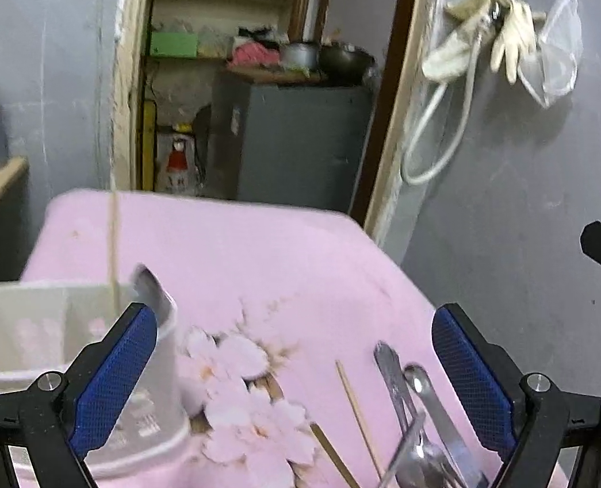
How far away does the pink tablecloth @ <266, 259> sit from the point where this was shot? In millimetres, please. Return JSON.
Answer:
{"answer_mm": 446}
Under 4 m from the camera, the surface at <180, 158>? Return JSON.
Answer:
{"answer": true}
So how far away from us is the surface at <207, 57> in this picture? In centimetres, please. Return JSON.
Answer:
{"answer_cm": 167.4}
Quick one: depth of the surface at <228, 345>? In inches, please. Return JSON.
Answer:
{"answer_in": 12.6}
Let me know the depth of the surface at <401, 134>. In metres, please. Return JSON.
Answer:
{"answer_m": 0.905}
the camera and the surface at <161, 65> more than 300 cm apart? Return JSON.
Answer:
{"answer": false}
